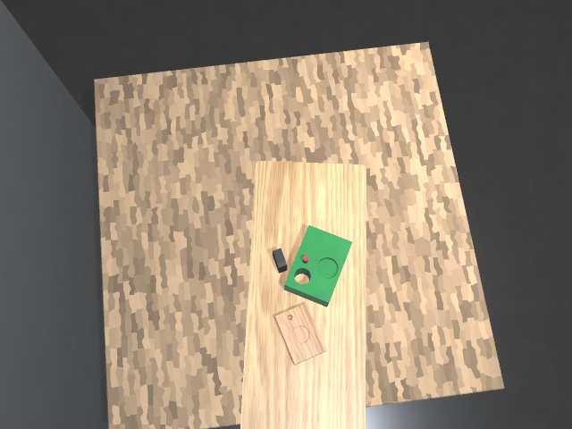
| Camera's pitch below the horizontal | 74 deg |
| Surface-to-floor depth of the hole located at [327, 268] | 1.2 centimeters |
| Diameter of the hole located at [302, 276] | 3.2 centimeters |
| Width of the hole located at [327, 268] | 4.2 centimeters |
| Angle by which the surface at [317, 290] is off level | 0 deg |
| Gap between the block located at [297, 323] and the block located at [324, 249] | 1.0 centimeters |
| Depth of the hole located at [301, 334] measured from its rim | 0.6 centimeters |
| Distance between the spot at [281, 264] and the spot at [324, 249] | 9.0 centimeters |
